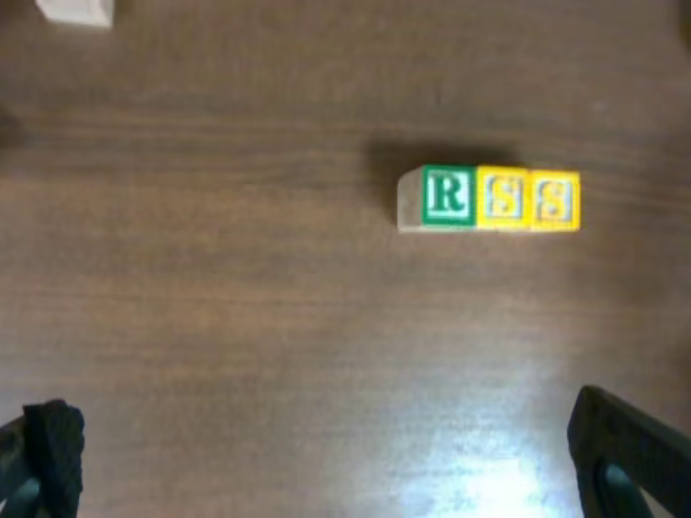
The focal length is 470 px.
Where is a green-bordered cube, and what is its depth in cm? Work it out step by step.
Position in the image: (449, 182)
Opposite edges: (449, 166), (449, 228)
Apparent size = 228 - 166 = 62 px
True size: about 3.1 cm
Depth = focal length * true size / apparent size = 470 * 3.1 / 62 = 23.5 cm
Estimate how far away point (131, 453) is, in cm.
23.0
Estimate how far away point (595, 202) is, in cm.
28.7
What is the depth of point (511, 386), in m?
0.273
